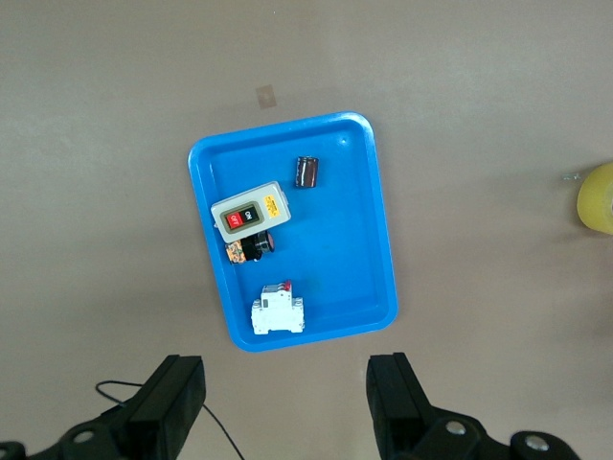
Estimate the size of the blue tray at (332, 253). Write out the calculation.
Real span ≈ 32.7 cm
Opposite edges: (276, 125), (316, 341)
Span in pixels = sqrt((316 - 276)^2 + (341 - 125)^2) = 220 px
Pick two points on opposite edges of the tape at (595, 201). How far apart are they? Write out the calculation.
Real span ≈ 9.0 cm
Opposite edges: (594, 170), (594, 229)
Span in pixels = 229 - 170 = 59 px
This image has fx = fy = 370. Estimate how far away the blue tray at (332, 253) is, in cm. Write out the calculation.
Distance from the camera = focal length * real span / span in pixels = 370 * 32.7 / 220 = 55.0 cm
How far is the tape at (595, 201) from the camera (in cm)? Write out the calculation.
Distance from the camera = focal length * real span / span in pixels = 370 * 9.0 / 59 = 56.4 cm
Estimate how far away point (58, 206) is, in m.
0.551
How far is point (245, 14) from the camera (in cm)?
50.5
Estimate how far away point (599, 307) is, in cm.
61.4
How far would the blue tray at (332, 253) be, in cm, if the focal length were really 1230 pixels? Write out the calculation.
Distance from the camera = focal length * real span / span in pixels = 1230 * 32.7 / 220 = 182.8 cm
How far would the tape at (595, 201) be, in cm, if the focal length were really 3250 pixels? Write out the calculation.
Distance from the camera = focal length * real span / span in pixels = 3250 * 9.0 / 59 = 495.8 cm
